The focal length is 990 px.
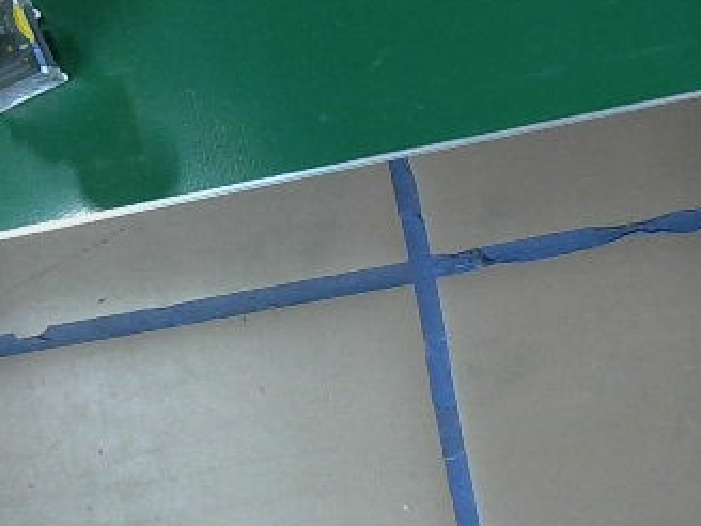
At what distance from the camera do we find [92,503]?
469 mm

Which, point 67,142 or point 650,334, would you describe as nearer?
point 67,142

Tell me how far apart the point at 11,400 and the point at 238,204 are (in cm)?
14.2

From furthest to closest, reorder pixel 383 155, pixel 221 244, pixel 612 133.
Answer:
1. pixel 221 244
2. pixel 612 133
3. pixel 383 155

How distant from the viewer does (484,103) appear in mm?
356

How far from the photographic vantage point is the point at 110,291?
0.46 meters

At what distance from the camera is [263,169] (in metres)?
0.37

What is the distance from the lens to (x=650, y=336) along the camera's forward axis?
42.8 cm

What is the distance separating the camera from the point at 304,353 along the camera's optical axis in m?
0.45

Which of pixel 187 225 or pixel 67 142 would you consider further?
pixel 187 225

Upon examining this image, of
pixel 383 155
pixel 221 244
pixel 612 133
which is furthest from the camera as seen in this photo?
pixel 221 244

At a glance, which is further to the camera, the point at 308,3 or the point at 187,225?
the point at 187,225

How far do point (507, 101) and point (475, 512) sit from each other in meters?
0.19

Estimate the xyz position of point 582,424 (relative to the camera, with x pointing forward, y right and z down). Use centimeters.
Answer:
(43.5, 10.2, 7.1)

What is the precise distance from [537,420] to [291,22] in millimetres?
203

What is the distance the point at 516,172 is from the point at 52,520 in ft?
0.88

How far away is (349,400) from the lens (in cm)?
44.9

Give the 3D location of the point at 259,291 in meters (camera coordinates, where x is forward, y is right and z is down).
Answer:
(0.450, -0.041, 0.013)

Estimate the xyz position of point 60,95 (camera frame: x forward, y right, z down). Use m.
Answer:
(0.379, -0.109, -0.063)

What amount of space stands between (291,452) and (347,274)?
8.6 cm

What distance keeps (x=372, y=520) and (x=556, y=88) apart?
0.21 meters

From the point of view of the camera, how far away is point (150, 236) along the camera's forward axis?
0.46 m

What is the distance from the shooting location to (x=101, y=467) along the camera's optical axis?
0.47m
